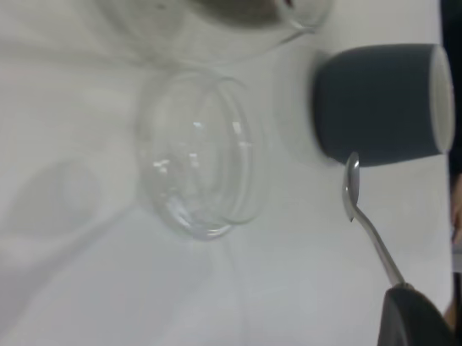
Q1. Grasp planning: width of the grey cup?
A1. 11.3 centimetres

